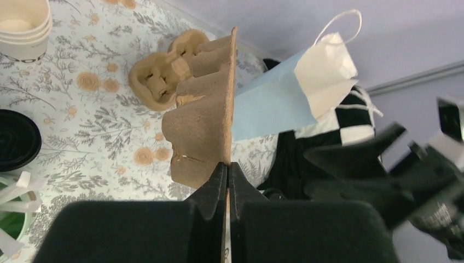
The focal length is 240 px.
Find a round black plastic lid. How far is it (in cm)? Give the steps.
Pixel: (19, 133)
Endpoints: (20, 114), (20, 167)
Size in pixels = 167 − 114 = 53 px
True size ≈ 8.1 cm
Distance from the camera = focal length × true size ÷ size in pixels = 240 × 8.1 ÷ 53 = 36.7 cm
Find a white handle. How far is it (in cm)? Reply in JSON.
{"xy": [353, 11], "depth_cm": 55.6}
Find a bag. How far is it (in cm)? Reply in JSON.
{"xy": [282, 103], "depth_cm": 45.9}
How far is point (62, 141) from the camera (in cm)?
42.1
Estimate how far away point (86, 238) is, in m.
0.03
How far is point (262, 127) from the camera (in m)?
0.54
